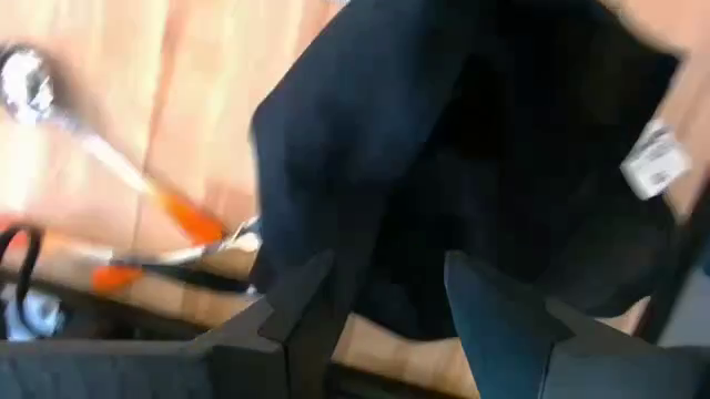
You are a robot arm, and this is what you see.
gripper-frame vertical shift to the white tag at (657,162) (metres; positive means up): 0.003
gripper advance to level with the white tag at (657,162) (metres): 0.124
